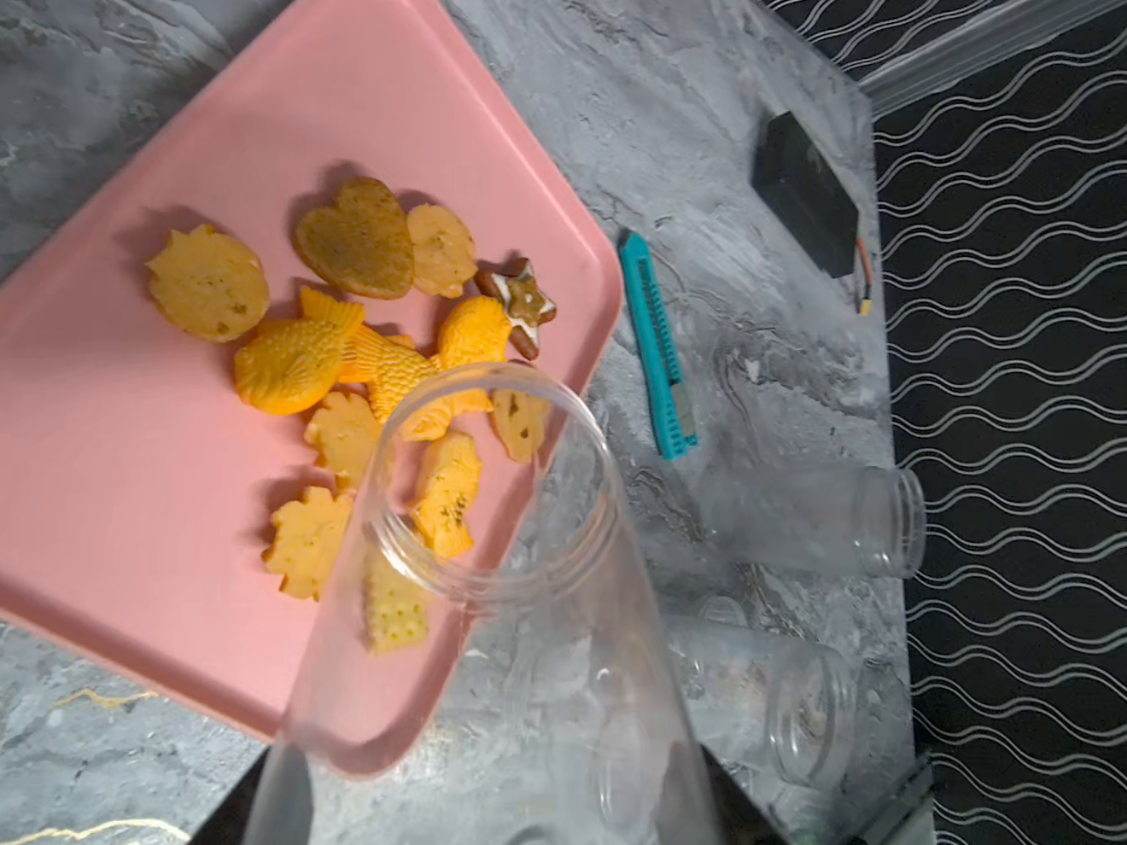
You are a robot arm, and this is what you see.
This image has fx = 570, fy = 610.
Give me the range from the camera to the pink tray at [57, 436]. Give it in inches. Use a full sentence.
Seen from the camera, the pink tray at [57, 436] lies at a depth of 7.7 inches.
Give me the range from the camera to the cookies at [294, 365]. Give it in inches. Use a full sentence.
Seen from the camera, the cookies at [294, 365] lies at a depth of 8.9 inches.
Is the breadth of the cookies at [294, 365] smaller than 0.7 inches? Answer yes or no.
no
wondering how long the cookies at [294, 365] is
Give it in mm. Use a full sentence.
Tip to tip, the cookies at [294, 365] measures about 58 millimeters.
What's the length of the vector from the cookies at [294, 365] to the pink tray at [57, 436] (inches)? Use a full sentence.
The cookies at [294, 365] and the pink tray at [57, 436] are 3.2 inches apart.
